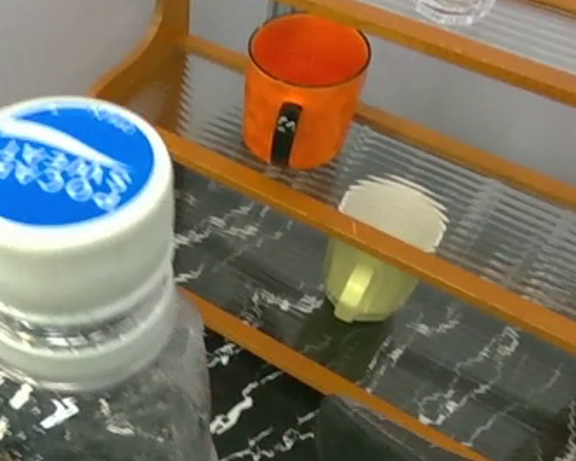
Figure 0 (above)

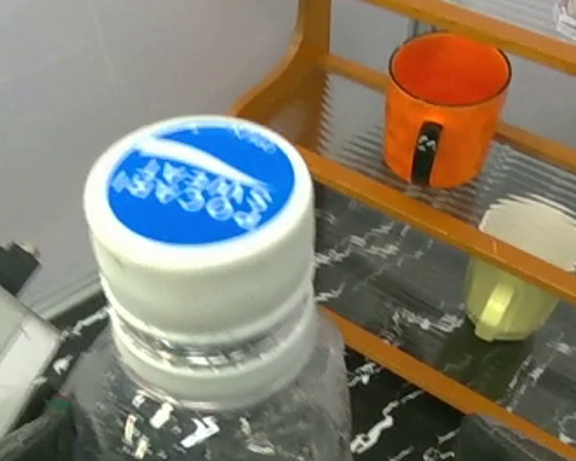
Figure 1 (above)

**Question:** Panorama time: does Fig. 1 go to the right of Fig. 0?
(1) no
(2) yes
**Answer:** (1) no

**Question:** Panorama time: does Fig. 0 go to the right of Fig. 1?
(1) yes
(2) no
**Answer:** (1) yes

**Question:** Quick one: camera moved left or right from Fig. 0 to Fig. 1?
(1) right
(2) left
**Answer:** (2) left

